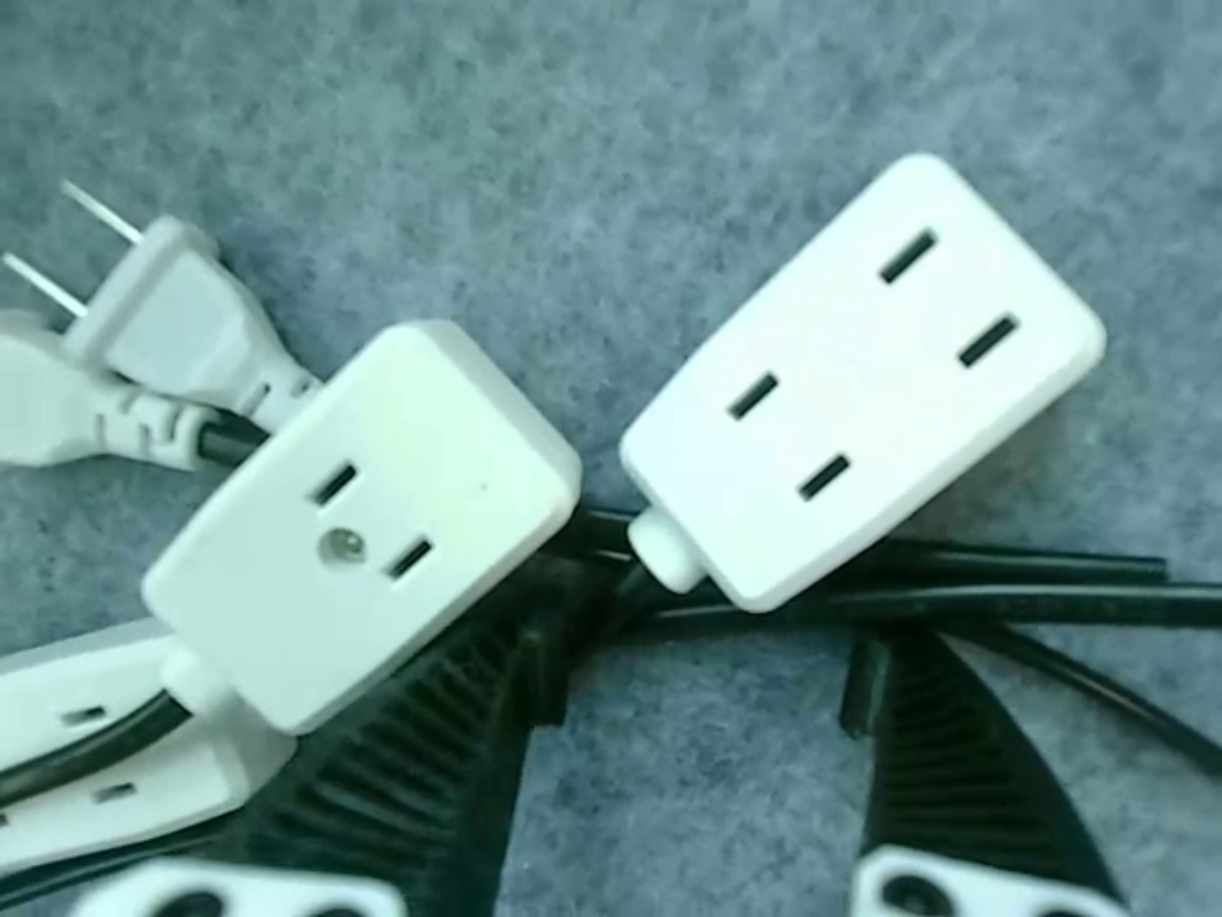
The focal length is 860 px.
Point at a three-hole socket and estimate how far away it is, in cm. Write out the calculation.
Position in the image: (365, 514)
Edges: (274, 436), (452, 620)
Apparent size = sqrt((452 - 274)**2 + (620 - 436)**2) = 256 px
Real size ~ 3.7 cm
Distance = focal length * real size / apparent size = 860 * 3.7 / 256 = 12.4 cm
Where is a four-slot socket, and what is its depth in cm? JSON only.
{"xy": [869, 373], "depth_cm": 11.1}
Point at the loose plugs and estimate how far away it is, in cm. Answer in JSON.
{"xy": [163, 316], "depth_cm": 15.8}
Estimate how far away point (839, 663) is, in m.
0.158
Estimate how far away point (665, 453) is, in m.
0.121
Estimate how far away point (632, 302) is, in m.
0.153
